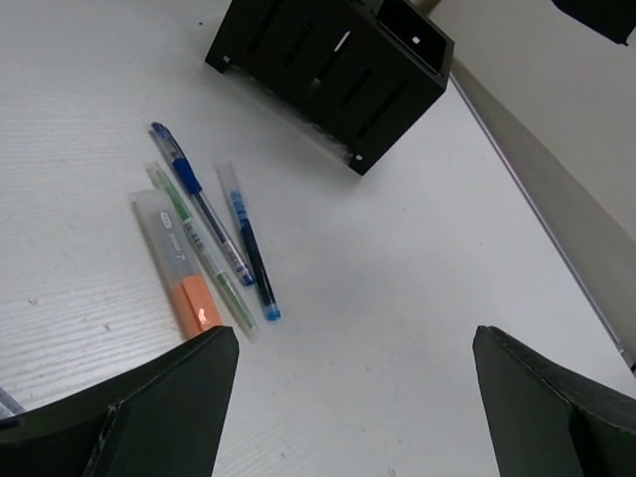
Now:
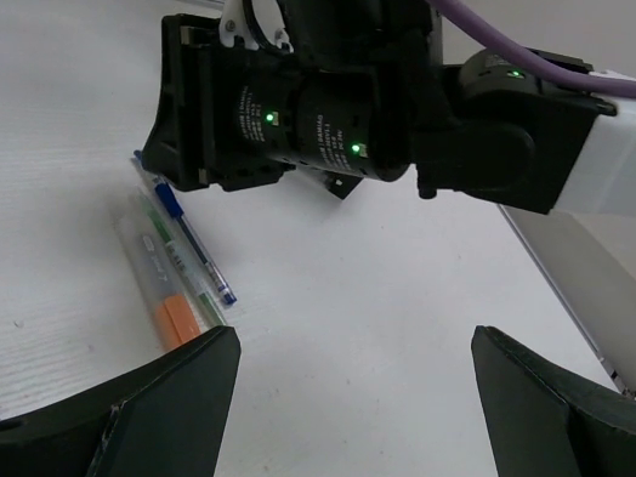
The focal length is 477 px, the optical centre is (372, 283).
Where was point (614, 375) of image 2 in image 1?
[634, 368]
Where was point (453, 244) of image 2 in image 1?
[475, 229]
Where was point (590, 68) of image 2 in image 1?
moved
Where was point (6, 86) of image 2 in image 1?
[20, 52]
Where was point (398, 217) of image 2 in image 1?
[420, 200]
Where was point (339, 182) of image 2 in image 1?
[359, 157]
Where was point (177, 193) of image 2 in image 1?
[196, 168]
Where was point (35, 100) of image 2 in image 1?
[50, 67]
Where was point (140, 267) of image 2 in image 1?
[157, 245]
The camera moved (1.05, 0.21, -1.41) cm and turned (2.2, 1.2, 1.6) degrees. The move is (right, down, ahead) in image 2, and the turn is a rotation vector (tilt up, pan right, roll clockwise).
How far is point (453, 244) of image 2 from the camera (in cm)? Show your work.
In image 1: (475, 229)
Lens distortion: small
Without the rotation = (475, 229) rotated by (-2.2, -1.2, -1.6) degrees = (463, 245)
Shift in x = 463 − 453 = 10 px
Pixels from centre = 463 − 372 = 91 px
Depth = (focal length × move right − pixels from centre × move ahead) ÷ shift = (477 × 1.05 − 91 × (-1.41)) ÷ 10 = (500.85 − (-128.31)) ÷ 10 = 629.16 ÷ 10 = 62.9 cm
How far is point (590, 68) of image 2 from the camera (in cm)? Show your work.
In image 1: it moved, so can't triangulate
Depth by eye ≈ 23.4 cm
